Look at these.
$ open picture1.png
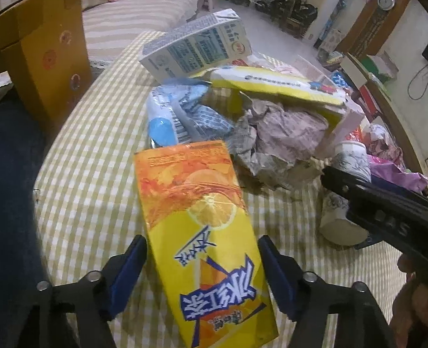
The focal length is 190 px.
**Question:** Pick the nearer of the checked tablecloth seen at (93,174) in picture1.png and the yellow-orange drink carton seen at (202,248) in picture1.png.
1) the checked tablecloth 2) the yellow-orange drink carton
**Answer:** 2)

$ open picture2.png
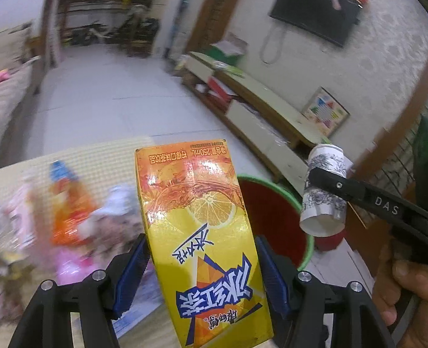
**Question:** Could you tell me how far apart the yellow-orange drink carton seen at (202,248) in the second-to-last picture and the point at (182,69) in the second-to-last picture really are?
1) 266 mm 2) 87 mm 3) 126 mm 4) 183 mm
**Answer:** 4)

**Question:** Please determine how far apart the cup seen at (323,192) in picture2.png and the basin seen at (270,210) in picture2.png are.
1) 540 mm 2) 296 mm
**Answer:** 2)

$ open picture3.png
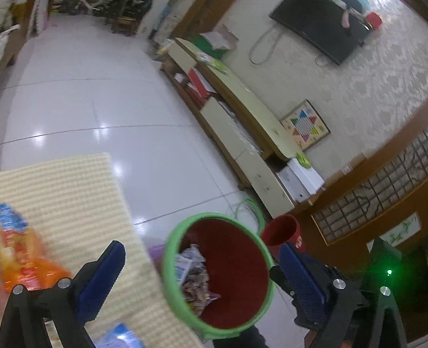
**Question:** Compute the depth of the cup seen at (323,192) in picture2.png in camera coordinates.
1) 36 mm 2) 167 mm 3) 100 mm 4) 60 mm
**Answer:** 2)

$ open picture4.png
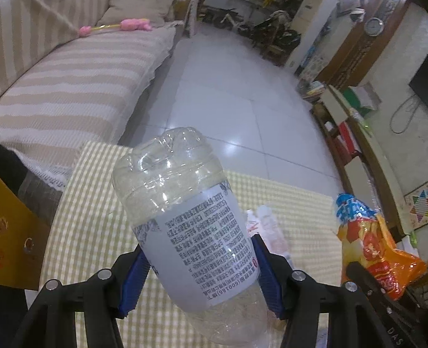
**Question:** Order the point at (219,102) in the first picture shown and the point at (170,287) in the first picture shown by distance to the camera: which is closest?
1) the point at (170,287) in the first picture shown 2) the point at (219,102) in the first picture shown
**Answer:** 1)

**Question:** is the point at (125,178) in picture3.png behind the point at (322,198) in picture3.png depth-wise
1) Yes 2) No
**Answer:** 2)

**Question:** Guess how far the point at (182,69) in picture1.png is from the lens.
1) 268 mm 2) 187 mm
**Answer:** 2)

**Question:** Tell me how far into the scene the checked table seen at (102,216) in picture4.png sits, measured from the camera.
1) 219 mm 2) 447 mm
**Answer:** 1)

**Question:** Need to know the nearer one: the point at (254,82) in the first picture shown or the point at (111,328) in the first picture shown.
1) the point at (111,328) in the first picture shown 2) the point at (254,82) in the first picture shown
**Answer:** 1)

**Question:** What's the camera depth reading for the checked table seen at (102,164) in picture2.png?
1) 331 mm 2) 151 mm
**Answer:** 1)

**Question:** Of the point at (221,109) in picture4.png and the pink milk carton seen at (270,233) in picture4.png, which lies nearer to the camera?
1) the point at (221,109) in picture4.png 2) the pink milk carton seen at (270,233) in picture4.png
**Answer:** 2)

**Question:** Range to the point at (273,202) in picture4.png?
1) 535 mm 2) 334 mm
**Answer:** 2)

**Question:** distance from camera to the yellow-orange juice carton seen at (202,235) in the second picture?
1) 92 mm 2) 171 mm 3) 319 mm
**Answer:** 1)

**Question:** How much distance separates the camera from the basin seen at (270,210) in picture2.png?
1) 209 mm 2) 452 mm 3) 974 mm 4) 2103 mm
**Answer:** 2)

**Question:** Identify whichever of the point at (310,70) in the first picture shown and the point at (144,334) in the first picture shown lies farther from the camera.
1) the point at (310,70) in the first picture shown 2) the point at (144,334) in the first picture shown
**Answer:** 1)

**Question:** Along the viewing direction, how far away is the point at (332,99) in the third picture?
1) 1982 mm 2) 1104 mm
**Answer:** 2)

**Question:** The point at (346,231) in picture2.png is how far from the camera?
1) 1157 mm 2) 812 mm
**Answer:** 1)

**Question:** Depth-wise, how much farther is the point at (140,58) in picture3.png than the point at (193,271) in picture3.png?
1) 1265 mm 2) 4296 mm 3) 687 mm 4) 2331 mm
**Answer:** 1)

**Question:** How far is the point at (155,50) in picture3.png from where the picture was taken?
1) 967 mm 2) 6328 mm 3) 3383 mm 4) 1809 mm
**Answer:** 4)

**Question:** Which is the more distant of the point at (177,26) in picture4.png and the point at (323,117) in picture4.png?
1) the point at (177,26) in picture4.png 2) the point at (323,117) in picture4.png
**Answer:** 2)

